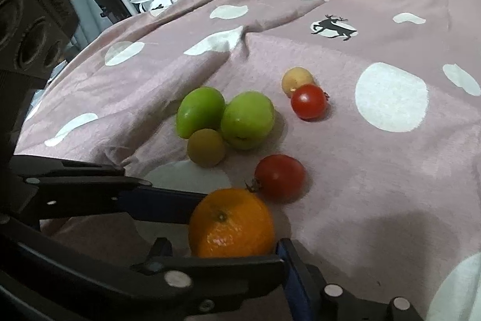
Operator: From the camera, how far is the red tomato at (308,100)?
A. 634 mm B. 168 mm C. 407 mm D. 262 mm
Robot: B. 168 mm
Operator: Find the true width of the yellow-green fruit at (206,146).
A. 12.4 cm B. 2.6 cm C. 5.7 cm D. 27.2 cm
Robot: B. 2.6 cm
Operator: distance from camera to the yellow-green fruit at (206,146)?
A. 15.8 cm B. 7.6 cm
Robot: A. 15.8 cm
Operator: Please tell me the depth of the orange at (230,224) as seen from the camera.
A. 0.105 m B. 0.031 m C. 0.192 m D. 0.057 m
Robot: A. 0.105 m
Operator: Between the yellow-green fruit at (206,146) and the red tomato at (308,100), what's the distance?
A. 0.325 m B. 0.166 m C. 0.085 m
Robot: C. 0.085 m
